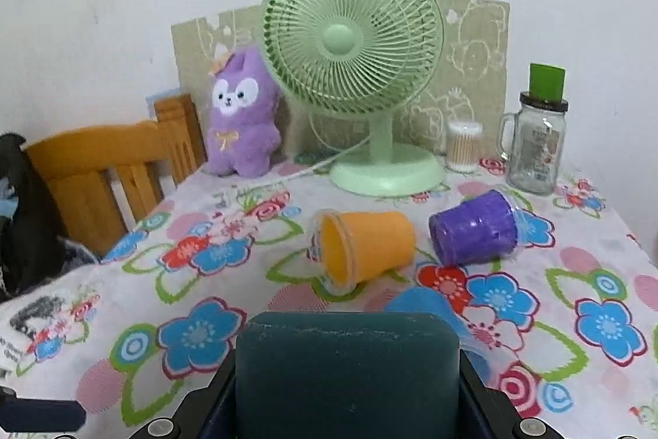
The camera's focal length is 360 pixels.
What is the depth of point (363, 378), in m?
0.080
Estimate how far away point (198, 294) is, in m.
0.339
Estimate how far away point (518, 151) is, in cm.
45.0
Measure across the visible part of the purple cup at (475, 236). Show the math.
True span ≈ 6.5 cm
Edge pixels: (462, 201), (486, 263)
Span in pixels = sqrt((486 - 462)^2 + (263 - 201)^2) = 66 px
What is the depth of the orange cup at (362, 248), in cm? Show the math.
True span ≈ 6.3 cm
Edge pixels: (362, 212), (363, 285)
Span in pixels = sqrt((363 - 362)^2 + (285 - 212)^2) = 73 px
Distance from the camera = focal length * true span / span in pixels = 360 * 6.3 / 73 = 31.1 cm
